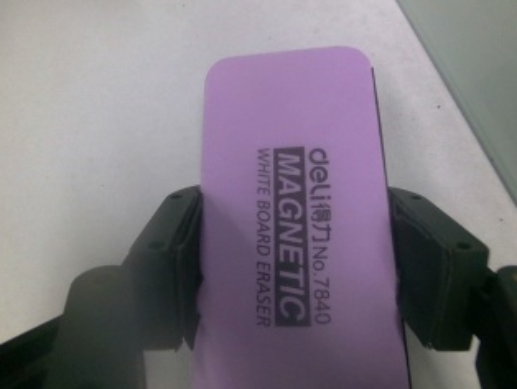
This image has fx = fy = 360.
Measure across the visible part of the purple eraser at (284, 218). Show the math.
Actual size ≈ 4.2 cm
Edge pixels: (203, 218), (387, 218)
Size in the image = 387 − 203 = 184 px
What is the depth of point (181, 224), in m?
0.076
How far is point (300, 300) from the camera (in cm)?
7.5
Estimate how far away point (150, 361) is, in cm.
10.9
